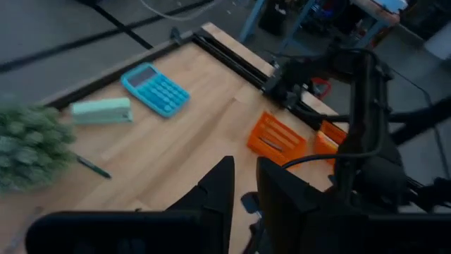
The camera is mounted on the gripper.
The blue calculator would fall on which page of a book spread, left or right, if the image is printed mirrored?

right

Pulling the blue calculator to centre it in the picture: is the leading edge its left or right side?

right

